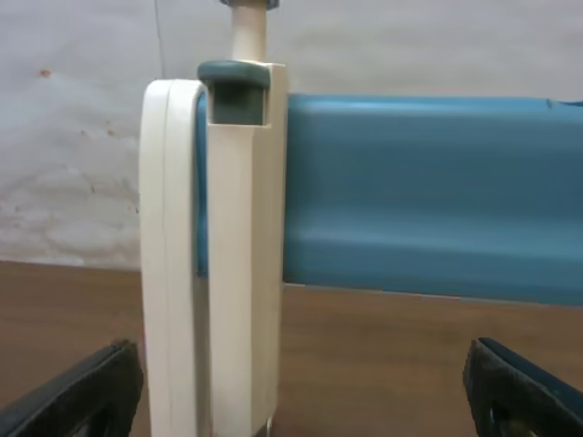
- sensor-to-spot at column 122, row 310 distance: 18.7 inches
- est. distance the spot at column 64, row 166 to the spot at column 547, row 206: 21.1 inches
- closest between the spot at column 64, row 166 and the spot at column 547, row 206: the spot at column 547, row 206
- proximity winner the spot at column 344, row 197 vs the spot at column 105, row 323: the spot at column 344, row 197
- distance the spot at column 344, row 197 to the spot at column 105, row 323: 15.9 inches
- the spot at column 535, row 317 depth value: 17.5 inches
